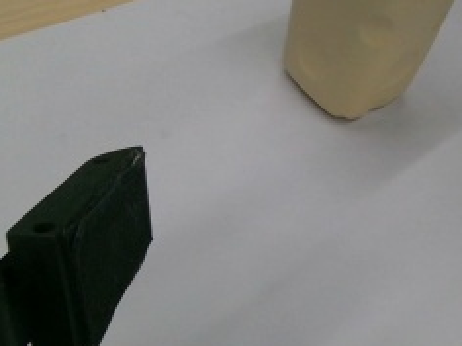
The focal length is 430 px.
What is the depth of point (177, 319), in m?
0.22
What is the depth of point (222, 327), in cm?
21.8
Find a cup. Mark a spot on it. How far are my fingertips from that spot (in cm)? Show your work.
Where the fingertips would meet: pixel (318, 198), depth ≈ 11.4 cm
Cup: pixel (369, 8), depth ≈ 23.6 cm
Forward = object depth - fingertip depth = 23.6 - 11.4 = 12.2 cm
Right of the fingertips ≈ 3.9 cm
Down from the fingertips ≈ -9.7 cm
Straight-line distance = √(forward² + right² + down²) = √(12.2² + 3.9² + (-9.7)²) = 16.1 cm
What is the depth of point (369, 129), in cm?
31.4
